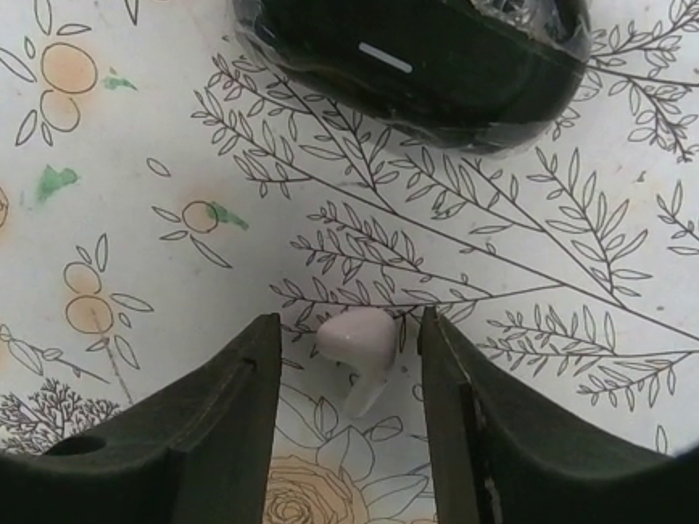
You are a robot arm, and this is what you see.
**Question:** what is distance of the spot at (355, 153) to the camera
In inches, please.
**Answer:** 5.5

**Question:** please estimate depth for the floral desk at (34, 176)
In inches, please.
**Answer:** 5.9

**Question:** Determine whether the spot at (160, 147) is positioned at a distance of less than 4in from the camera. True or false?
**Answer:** False

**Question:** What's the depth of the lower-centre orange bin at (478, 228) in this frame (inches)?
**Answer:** Not in view

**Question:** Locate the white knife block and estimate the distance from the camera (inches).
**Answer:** Can't see any white knife block

